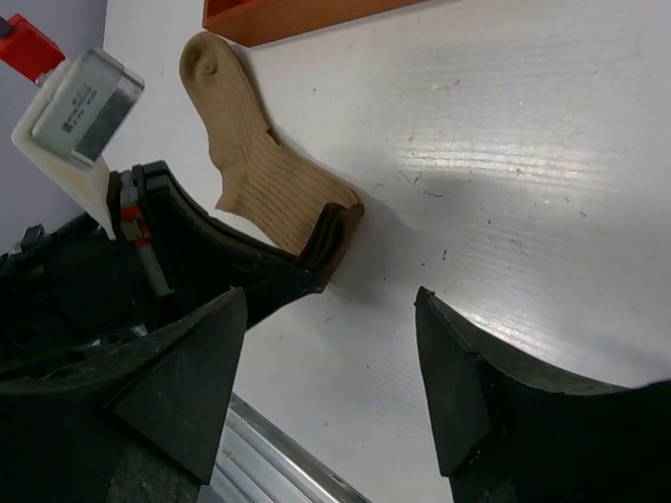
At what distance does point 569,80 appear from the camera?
20.6cm

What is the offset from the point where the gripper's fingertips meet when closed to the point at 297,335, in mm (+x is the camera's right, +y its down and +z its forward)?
(-33, 52, 187)

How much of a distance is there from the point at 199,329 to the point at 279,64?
1.020ft

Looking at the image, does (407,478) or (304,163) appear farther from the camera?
(304,163)

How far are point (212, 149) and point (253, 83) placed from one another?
0.075 meters

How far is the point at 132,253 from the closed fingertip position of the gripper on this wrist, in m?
0.105

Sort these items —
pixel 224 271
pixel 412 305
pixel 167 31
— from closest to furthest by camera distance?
pixel 224 271 → pixel 412 305 → pixel 167 31

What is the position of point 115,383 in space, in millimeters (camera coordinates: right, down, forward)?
(-38, 22, 68)

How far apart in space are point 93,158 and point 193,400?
0.396 feet

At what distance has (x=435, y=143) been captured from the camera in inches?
10.07

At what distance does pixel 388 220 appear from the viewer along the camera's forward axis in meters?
0.279

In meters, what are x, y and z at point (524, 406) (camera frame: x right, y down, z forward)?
(0.026, 0.022, 0.058)

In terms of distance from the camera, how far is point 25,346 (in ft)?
0.639

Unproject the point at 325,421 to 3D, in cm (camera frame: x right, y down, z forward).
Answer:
(-1.4, 13.2, 31.4)

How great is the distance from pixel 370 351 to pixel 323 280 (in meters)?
0.060

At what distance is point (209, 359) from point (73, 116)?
4.51 inches

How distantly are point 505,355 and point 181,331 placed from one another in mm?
75

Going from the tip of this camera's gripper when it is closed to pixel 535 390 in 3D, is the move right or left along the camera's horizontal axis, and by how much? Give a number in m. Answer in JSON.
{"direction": "right", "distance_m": 0.034}

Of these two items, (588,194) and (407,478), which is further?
(407,478)

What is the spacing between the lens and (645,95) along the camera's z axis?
18.5 centimetres

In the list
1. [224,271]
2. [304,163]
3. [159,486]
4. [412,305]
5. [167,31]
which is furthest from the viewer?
[167,31]

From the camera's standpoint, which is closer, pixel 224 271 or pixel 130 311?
pixel 130 311

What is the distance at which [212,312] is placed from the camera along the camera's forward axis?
0.115m

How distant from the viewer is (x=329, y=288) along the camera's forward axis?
313mm

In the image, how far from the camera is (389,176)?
27.8 centimetres

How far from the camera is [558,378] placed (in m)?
0.071

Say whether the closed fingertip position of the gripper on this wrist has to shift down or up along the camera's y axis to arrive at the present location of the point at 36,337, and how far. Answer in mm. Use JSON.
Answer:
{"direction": "down", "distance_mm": 24}
